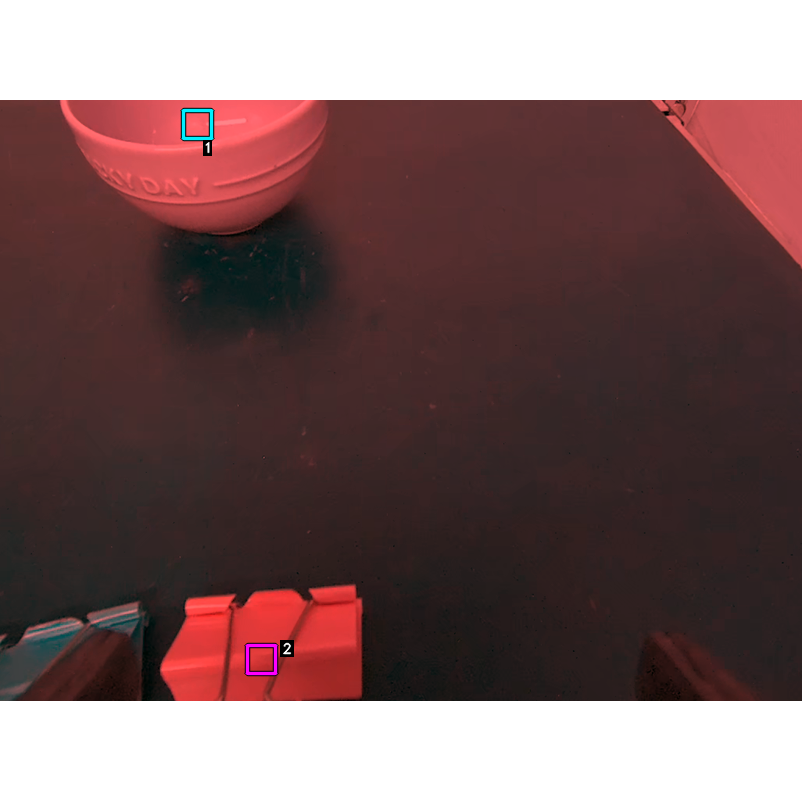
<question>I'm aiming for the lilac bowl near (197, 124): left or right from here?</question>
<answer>left</answer>
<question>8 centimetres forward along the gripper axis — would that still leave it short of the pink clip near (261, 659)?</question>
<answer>no</answer>
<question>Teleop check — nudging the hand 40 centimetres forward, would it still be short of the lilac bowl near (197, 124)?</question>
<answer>no</answer>
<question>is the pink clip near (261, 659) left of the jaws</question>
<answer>yes</answer>
